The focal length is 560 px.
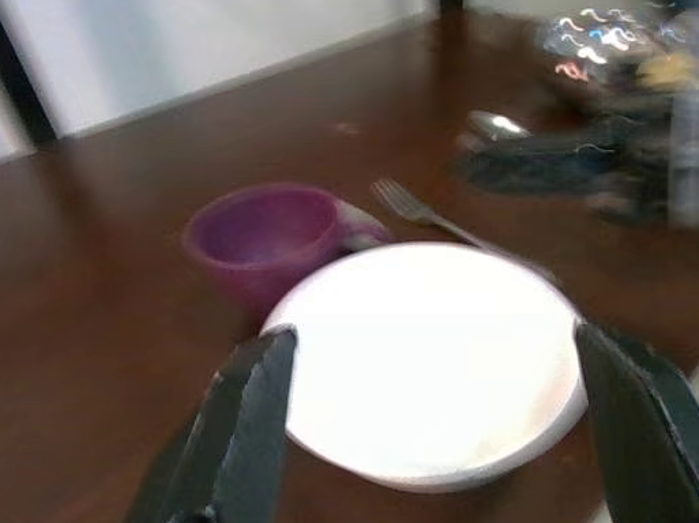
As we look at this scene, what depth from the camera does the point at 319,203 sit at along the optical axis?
1.270 ft

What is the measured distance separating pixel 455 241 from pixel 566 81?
0.893ft

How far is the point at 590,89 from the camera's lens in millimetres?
554

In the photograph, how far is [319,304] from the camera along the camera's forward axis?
0.322 m

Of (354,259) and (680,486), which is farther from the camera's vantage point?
(354,259)

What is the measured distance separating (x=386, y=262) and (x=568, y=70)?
1.206ft

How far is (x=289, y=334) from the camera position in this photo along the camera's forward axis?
0.106 meters

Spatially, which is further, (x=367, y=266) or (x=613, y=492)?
(x=367, y=266)

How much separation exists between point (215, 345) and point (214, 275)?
44 mm

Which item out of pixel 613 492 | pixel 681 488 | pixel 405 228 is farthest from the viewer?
pixel 405 228

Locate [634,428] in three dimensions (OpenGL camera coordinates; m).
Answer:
(0.043, -0.025, -0.080)

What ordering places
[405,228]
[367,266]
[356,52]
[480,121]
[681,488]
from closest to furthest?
1. [681,488]
2. [367,266]
3. [405,228]
4. [480,121]
5. [356,52]

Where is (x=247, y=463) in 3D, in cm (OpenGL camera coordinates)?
(-1.4, -2.9, -7.9)

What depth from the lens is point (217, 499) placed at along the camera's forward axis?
6.8 centimetres

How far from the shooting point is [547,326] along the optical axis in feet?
0.946

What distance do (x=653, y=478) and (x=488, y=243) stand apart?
1.139 ft

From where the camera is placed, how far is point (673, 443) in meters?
0.069

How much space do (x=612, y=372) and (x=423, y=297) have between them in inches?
9.43

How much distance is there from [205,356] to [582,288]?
24.9 centimetres

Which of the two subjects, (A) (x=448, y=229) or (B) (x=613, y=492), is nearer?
(B) (x=613, y=492)

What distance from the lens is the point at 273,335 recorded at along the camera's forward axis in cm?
10.2

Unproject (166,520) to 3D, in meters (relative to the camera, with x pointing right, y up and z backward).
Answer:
(-0.021, -0.030, -0.065)

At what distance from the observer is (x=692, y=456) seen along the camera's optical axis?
6.7 cm
